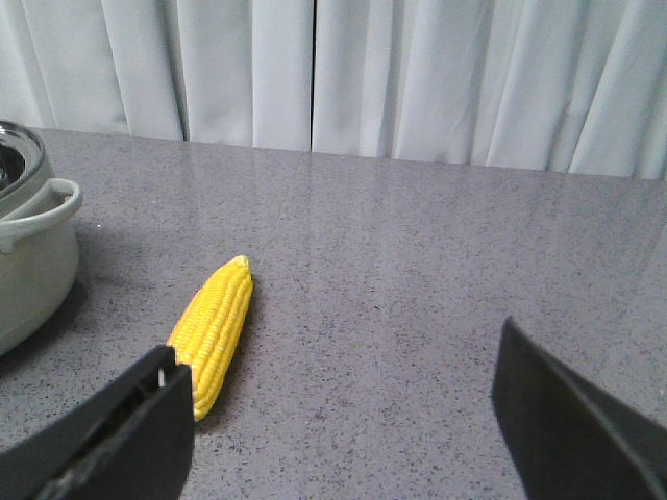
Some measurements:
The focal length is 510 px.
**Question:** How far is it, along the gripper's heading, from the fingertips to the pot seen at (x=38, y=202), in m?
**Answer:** Approximately 0.263 meters

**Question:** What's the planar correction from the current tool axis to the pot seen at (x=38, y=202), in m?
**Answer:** Left: 0.219 meters; down: 0.037 meters

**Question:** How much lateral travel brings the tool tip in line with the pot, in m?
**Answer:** Left: 0.219 meters

